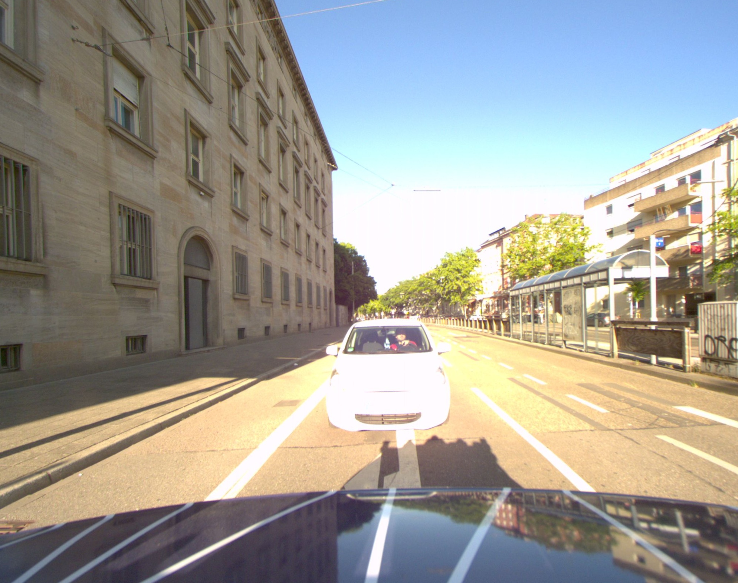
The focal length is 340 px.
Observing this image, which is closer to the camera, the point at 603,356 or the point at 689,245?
the point at 603,356

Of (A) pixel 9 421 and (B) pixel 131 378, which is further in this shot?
(B) pixel 131 378

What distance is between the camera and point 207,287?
14604mm

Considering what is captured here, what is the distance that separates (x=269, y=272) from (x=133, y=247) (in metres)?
9.78

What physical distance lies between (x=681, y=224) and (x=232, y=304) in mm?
37372

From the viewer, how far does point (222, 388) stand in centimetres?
786

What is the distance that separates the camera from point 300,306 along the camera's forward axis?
87.3 ft

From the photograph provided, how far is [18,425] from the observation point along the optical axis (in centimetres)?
526

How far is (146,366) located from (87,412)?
479 cm

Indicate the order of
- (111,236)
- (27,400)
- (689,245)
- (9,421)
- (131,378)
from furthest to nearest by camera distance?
(689,245) > (111,236) > (131,378) > (27,400) > (9,421)

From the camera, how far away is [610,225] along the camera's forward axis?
125ft

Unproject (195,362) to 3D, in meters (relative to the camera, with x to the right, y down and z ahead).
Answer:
(-5.81, 2.41, 11.71)

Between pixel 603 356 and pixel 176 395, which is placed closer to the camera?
pixel 176 395

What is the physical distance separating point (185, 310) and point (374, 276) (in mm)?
49989

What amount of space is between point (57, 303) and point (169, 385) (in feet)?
9.61

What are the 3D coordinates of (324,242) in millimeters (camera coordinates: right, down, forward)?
(-4565, -5046, 36854)

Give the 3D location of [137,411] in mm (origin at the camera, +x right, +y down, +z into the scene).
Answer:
(-3990, 2099, 6018)

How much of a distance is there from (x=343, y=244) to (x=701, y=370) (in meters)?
57.8

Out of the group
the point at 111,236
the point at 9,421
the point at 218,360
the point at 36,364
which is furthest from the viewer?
the point at 218,360

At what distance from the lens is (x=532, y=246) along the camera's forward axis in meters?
40.6

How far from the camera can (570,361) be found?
33.4 ft

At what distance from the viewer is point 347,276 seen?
52.3 meters

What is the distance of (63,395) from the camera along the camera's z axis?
23.1ft
